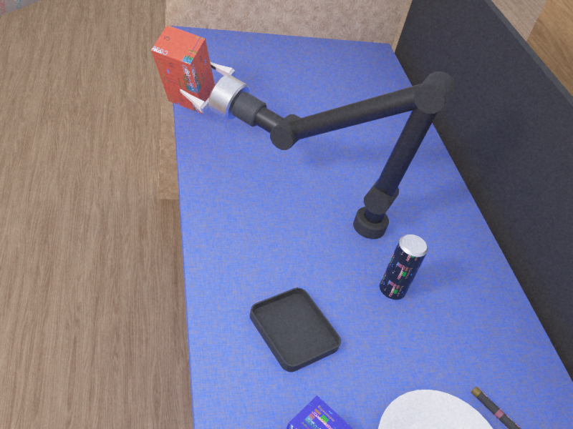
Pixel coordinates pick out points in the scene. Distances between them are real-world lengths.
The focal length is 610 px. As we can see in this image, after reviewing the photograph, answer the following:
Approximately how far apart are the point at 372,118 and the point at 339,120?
0.065 meters

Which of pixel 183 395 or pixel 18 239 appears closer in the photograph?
pixel 183 395

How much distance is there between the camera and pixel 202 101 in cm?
125.1

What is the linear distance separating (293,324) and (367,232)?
281mm

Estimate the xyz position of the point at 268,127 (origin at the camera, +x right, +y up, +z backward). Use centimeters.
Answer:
(-3.6, 17.6, -122.9)

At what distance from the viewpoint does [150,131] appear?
2469 mm

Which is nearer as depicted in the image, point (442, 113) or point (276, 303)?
point (276, 303)

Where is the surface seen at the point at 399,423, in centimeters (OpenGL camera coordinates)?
(17.8, -33.1, -95.8)

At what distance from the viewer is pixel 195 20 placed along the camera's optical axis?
1.731m

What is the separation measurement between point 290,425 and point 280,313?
25.5cm

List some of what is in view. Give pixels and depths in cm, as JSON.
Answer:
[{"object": "tray", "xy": [294, 329], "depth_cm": 105.8}, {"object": "box", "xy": [183, 66], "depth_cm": 120.2}, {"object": "can", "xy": [403, 267], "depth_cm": 108.2}]

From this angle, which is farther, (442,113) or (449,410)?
(442,113)

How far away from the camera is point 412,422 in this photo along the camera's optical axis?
96.9 centimetres

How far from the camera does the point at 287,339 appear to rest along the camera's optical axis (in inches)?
40.98

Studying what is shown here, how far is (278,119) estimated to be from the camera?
1.224 m

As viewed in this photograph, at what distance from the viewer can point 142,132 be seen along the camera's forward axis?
245.3cm

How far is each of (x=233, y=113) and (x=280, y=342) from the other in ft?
1.602

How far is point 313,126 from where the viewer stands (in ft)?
3.849
